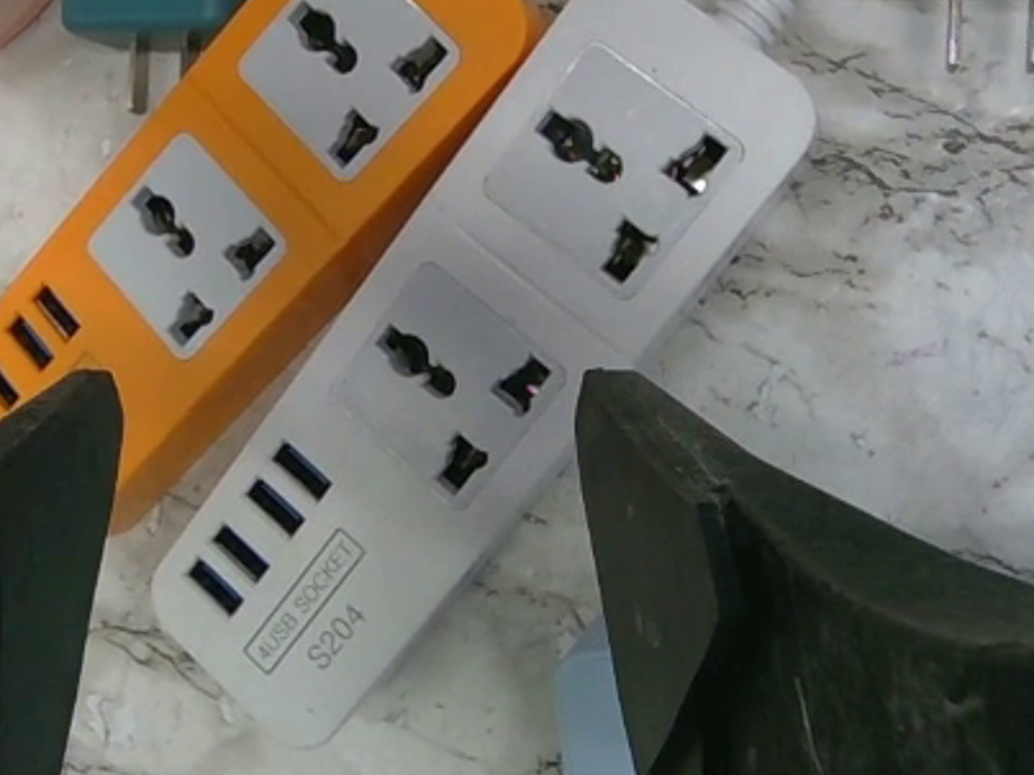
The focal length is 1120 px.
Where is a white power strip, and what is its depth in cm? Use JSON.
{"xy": [593, 209], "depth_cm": 19.6}
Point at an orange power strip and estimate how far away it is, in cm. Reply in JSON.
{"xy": [221, 237], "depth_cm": 22.0}
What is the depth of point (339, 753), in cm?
24.7
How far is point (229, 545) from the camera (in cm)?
21.9
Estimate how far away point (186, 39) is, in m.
0.243
